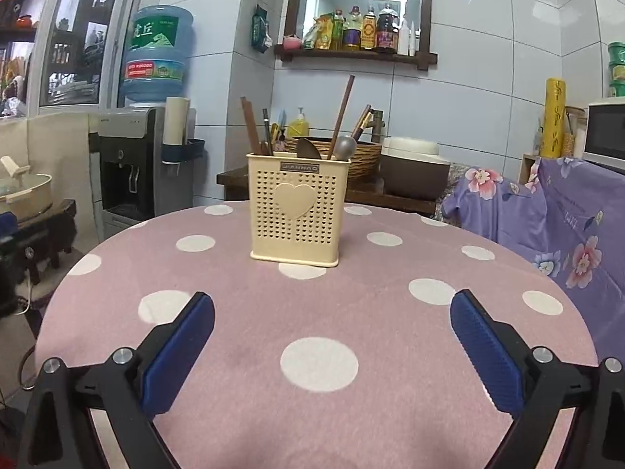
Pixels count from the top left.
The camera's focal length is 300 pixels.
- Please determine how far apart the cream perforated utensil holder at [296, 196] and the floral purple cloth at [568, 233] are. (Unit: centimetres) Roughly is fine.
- It comes to 88 centimetres.
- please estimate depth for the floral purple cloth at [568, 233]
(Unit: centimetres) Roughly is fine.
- Roughly 72 centimetres.
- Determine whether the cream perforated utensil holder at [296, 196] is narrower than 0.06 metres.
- No
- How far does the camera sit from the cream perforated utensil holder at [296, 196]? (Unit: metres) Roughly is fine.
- The camera is 0.40 metres from the cream perforated utensil holder at [296, 196].
